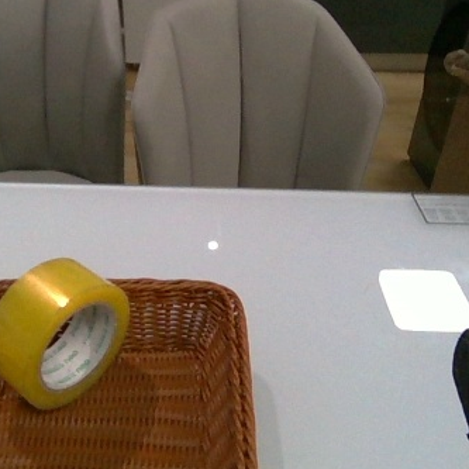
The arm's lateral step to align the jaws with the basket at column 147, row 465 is 0.03 m left.
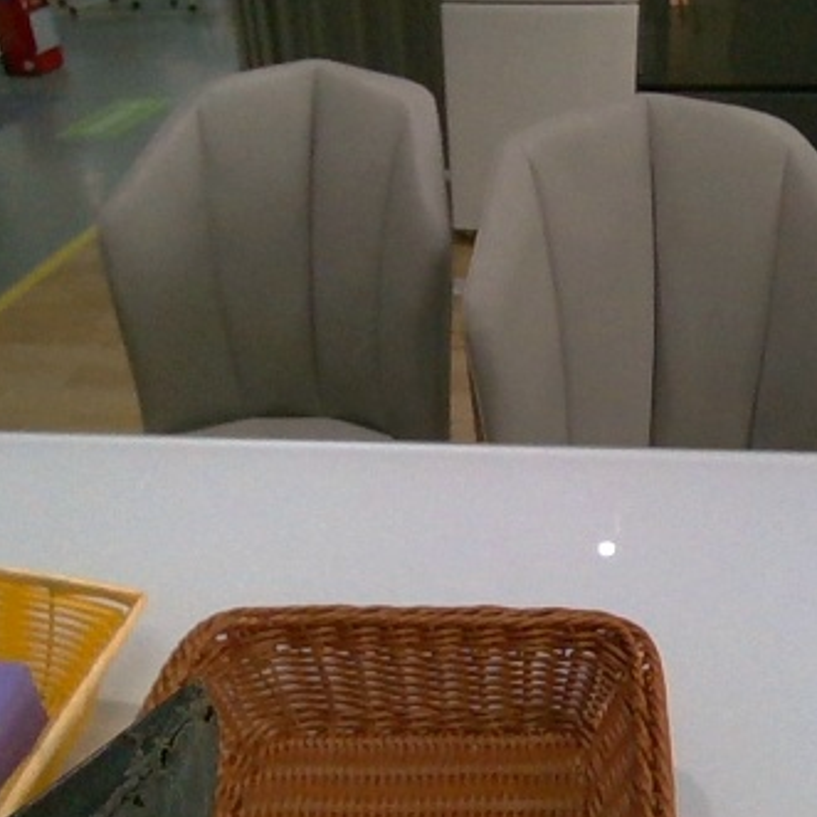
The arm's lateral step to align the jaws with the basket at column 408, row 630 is 0.08 m left.
